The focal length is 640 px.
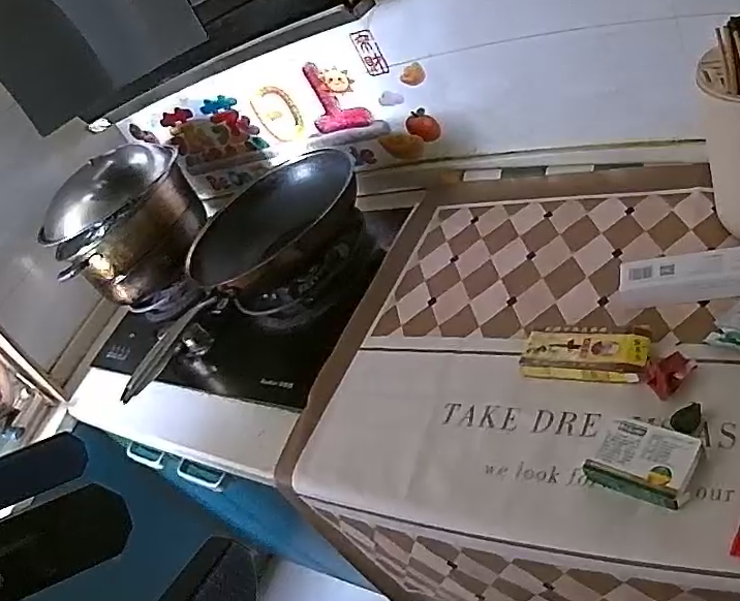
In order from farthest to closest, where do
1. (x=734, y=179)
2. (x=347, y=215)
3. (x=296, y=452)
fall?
1. (x=347, y=215)
2. (x=296, y=452)
3. (x=734, y=179)

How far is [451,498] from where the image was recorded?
62.8 cm

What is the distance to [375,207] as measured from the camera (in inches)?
44.20

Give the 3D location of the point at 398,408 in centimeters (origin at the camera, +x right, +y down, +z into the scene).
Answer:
(3.3, 12.8, 75.3)

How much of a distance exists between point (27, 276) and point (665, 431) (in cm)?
127.4

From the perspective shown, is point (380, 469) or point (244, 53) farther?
point (244, 53)

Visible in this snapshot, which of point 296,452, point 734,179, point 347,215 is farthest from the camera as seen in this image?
point 347,215

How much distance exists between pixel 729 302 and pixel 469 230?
1.372 feet

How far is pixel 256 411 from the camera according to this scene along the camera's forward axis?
88.8 centimetres

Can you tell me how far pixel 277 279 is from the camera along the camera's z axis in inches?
36.07

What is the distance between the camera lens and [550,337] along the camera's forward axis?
69.9cm

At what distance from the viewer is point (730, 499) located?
47.0 cm

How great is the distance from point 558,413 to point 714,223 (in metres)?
0.328

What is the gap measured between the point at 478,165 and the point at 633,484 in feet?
2.059

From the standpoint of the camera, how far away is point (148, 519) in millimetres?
1380

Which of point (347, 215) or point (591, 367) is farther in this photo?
point (347, 215)

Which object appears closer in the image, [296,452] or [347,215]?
[296,452]

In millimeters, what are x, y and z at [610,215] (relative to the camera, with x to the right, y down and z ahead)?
(320, -120, 817)

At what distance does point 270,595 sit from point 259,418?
0.975 metres

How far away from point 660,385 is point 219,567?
57.4 cm

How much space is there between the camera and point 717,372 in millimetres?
567

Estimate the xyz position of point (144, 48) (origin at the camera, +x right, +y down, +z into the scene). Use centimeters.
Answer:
(-33.7, -35.7, 82.5)

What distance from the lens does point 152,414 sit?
3.401 feet
